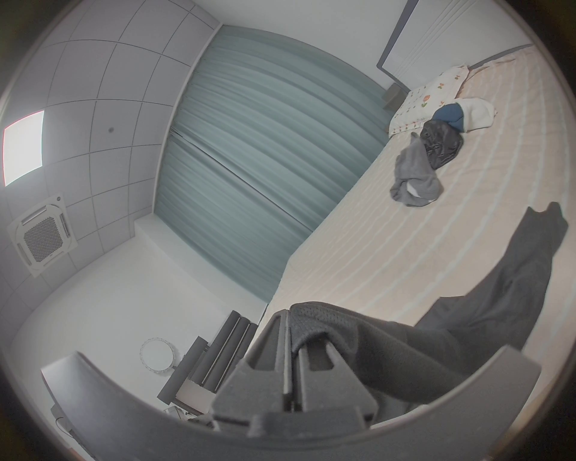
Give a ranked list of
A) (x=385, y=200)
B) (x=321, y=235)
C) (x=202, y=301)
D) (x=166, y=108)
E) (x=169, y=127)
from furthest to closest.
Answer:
(x=202, y=301)
(x=169, y=127)
(x=166, y=108)
(x=321, y=235)
(x=385, y=200)

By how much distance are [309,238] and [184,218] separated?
2100 millimetres

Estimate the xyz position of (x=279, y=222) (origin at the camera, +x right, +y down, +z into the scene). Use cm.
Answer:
(-9.8, -10.3, 187.7)

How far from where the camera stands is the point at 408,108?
0.63m

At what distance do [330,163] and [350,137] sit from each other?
0.33 meters

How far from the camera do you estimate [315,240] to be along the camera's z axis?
4.008 ft

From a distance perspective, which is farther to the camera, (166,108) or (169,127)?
(169,127)

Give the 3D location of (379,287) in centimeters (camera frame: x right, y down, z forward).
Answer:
(23.5, 14.5, 34.8)

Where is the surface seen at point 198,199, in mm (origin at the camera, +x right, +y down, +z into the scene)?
(-1294, -456, 2052)

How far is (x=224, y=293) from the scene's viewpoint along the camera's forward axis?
2318mm

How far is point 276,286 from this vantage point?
2.35 m

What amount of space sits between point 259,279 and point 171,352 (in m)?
1.74

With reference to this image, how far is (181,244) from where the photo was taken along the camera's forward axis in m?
2.44

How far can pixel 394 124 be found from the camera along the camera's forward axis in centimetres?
84.9

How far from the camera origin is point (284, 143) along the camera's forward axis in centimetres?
148.9

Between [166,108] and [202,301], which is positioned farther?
[202,301]

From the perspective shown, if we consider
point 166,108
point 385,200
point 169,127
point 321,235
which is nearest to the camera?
point 385,200

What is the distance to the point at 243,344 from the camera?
6.229 feet

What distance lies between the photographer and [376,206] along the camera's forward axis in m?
0.64

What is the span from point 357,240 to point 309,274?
35.2cm

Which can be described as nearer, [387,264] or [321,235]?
[387,264]

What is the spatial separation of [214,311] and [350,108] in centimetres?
333.1

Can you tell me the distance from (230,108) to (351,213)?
5.756ft
